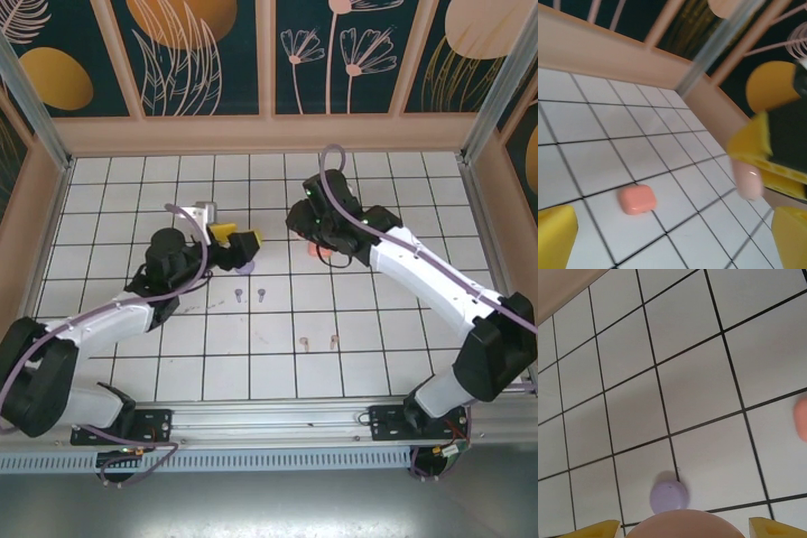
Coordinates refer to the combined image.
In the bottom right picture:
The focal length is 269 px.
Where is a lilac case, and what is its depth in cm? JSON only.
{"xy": [668, 495], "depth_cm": 31.2}
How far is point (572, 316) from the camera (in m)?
0.47
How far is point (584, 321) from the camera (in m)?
0.45
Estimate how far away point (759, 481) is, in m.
0.28
